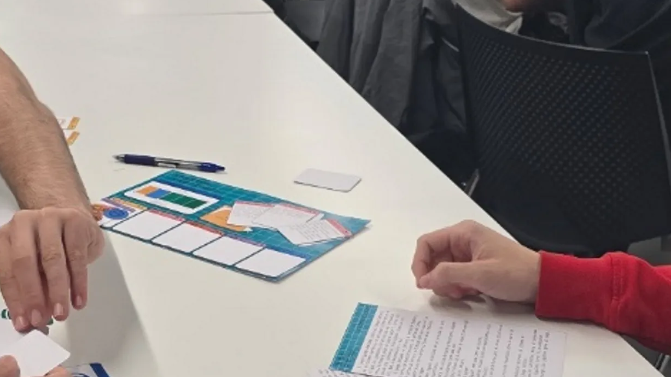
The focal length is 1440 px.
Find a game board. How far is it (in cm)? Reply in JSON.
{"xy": [207, 225], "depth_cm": 157.9}
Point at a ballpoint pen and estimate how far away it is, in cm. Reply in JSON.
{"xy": [169, 163], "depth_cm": 173.0}
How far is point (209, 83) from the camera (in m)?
2.030
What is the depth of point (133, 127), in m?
1.858
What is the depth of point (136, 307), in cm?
141.5
